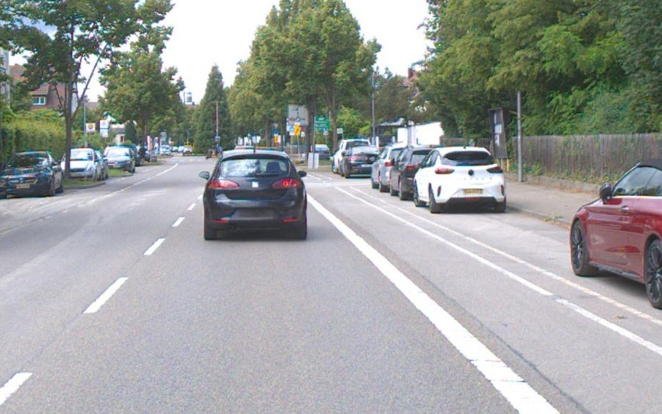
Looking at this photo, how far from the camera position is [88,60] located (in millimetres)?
49894

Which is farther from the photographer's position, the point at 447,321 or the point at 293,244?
the point at 293,244

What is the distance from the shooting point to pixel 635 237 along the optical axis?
12253 millimetres

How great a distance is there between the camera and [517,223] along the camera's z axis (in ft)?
76.6

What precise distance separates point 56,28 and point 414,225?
29889mm

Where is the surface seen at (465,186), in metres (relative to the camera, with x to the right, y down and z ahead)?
(3.02, -0.44, 26.54)

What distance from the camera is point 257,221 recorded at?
18.5 m

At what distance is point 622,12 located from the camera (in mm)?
27959

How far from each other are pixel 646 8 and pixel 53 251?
51.0 ft

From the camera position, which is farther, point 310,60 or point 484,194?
point 310,60

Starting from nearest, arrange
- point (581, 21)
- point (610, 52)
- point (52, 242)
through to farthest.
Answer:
1. point (52, 242)
2. point (610, 52)
3. point (581, 21)

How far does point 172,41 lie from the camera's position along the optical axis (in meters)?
49.1

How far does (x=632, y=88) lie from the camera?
31.7 m

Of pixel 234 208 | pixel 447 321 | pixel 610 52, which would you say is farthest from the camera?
pixel 610 52

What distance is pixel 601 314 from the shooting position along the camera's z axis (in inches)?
435

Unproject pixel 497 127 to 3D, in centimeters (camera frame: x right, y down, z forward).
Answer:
(609, -279, 4337)

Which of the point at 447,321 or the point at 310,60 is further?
the point at 310,60

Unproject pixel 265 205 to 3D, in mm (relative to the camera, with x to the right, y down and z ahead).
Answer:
(-1033, -25, 18528)

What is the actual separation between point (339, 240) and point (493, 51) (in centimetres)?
2155

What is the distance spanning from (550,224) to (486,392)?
52.2 ft

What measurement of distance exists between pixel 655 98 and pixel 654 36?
4.36 feet

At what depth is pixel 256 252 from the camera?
678 inches

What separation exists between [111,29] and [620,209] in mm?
41486
